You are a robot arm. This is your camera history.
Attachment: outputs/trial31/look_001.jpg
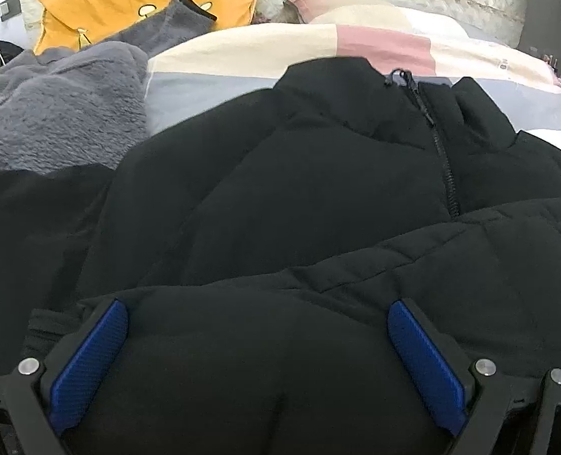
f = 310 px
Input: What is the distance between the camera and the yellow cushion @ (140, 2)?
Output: In this image, the depth of the yellow cushion @ (140, 2) is roughly 53.9 cm.
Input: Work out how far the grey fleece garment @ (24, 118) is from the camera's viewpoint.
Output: The depth of the grey fleece garment @ (24, 118) is 18.1 cm.
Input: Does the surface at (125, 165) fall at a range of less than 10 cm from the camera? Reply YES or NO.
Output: NO
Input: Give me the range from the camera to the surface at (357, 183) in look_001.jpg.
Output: Relative to the camera, the surface at (357, 183) in look_001.jpg sits at a depth of 15.5 cm.
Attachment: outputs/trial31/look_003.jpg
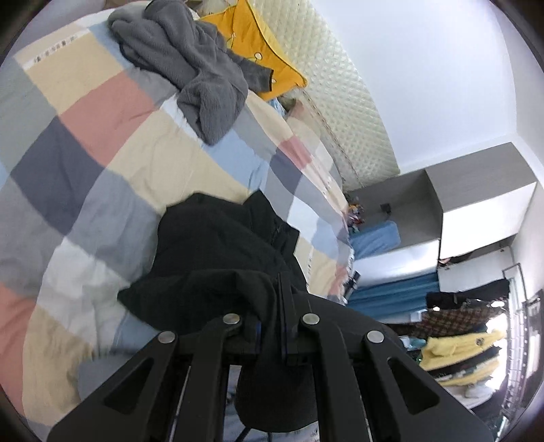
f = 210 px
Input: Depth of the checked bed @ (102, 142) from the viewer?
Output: Measured from the camera, the checked bed @ (102, 142) is 28.8 cm away.
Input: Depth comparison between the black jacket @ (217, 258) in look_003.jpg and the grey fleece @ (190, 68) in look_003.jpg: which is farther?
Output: Checking the black jacket @ (217, 258) in look_003.jpg against the grey fleece @ (190, 68) in look_003.jpg, the farther from the camera turns out to be the grey fleece.
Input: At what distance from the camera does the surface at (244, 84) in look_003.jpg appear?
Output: The surface at (244, 84) in look_003.jpg appears at a camera distance of 60.2 cm.
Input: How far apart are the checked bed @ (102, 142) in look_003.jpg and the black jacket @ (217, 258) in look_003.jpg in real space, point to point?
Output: As the crow flies, the checked bed @ (102, 142) in look_003.jpg to the black jacket @ (217, 258) in look_003.jpg is 32.7 cm.
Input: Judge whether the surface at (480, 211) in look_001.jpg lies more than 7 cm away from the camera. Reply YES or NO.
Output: YES
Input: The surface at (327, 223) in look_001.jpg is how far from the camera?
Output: The surface at (327, 223) in look_001.jpg lies at roughly 14.4 cm from the camera.
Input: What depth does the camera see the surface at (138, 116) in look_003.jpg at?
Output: Along the camera's viewing axis, the surface at (138, 116) in look_003.jpg is 37.0 cm out.
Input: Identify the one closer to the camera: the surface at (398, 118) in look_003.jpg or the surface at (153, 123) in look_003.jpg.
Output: From the camera's viewpoint, the closer of the surface at (398, 118) in look_003.jpg and the surface at (153, 123) in look_003.jpg is the surface at (153, 123) in look_003.jpg.
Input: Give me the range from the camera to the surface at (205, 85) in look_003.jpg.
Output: The range from the camera to the surface at (205, 85) in look_003.jpg is 44.9 cm.
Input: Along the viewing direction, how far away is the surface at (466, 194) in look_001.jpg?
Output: The surface at (466, 194) in look_001.jpg is at a depth of 16.3 cm.
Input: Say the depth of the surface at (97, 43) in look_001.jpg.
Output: The surface at (97, 43) in look_001.jpg sits 46.1 cm from the camera.
